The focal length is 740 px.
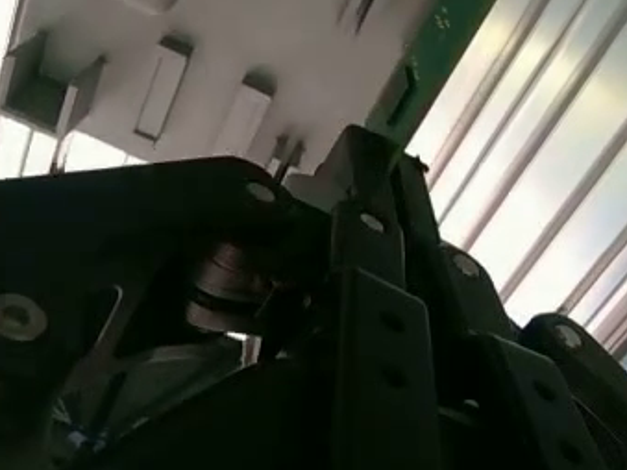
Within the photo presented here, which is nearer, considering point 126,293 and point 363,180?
point 126,293

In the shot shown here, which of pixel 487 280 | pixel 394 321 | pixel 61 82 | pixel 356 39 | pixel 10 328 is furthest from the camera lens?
pixel 61 82

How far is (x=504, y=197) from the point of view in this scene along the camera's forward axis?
0.419 m

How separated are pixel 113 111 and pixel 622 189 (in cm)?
28.8

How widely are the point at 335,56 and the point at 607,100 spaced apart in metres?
0.146

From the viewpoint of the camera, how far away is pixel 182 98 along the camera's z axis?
0.397 metres

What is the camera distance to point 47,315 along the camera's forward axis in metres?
0.077

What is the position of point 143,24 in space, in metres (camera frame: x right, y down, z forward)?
(-0.088, -0.109, 0.378)

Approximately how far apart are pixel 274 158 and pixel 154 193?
30.1 cm

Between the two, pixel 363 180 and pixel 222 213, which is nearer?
pixel 222 213

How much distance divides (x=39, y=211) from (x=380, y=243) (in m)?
0.053

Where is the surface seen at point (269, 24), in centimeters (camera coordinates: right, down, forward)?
(-2.2, -10.7, 37.1)

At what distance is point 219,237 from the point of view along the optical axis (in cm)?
10.8

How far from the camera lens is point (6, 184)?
0.092 meters

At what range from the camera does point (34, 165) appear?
0.441 meters

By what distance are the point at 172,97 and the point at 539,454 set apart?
0.338 meters

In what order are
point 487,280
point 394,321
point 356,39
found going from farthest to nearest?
point 356,39, point 487,280, point 394,321

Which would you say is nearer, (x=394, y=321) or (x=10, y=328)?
(x=10, y=328)

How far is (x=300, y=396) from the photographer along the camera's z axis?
0.281 ft

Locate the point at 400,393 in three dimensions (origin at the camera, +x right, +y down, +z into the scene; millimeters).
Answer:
(10, 18, 83)

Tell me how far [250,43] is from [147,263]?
0.296 m

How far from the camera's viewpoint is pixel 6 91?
0.366 metres

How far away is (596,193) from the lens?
0.411 metres
